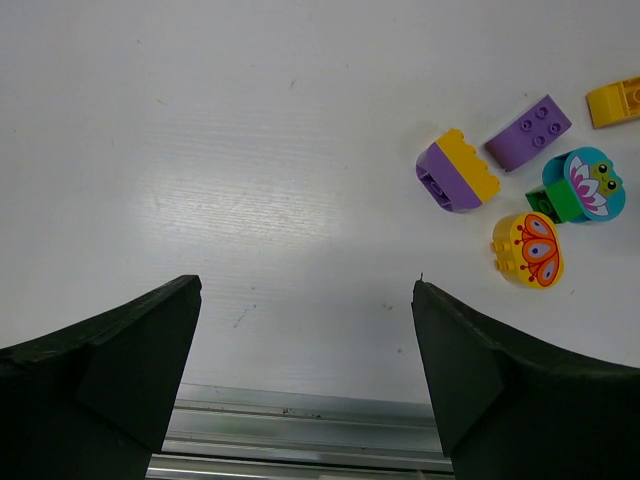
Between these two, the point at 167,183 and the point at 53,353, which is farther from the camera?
the point at 167,183

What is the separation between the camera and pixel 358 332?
342mm

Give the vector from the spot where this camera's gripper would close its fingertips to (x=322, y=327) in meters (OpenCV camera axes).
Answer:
(0.008, 0.056, 0.193)

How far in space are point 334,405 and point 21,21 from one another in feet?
1.428

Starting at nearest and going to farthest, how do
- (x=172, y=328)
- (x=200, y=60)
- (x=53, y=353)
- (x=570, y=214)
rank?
(x=53, y=353) < (x=172, y=328) < (x=570, y=214) < (x=200, y=60)

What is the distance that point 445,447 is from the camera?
0.110 metres

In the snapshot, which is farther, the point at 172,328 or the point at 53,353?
the point at 172,328

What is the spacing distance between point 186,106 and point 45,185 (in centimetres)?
14.2

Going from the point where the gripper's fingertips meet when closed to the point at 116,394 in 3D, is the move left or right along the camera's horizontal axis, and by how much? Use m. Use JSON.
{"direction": "left", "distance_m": 0.041}

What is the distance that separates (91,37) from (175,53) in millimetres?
76

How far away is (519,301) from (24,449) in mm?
357

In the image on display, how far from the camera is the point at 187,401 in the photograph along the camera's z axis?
346 mm

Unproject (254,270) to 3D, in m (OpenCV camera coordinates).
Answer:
(-0.057, 0.023, 0.342)

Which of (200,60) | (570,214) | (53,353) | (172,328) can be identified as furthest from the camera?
(200,60)

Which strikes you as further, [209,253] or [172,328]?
[209,253]

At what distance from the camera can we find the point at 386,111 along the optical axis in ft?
1.122

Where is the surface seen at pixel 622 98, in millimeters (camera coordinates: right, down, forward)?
(251, -120, 322)

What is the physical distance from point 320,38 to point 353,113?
72 millimetres

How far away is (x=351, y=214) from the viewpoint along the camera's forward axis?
342mm

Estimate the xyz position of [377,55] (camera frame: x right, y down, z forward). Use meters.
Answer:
(0.050, -0.165, 0.342)

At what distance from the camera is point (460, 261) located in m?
0.342

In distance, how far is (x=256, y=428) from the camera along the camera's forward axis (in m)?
0.348

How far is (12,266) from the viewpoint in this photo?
13.45 inches

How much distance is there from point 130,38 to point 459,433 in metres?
0.389

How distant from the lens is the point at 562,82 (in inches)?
13.50

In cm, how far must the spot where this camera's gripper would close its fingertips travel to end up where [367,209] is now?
20.3

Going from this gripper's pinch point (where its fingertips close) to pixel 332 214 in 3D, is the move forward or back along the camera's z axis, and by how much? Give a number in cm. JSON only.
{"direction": "forward", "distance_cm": 19.2}
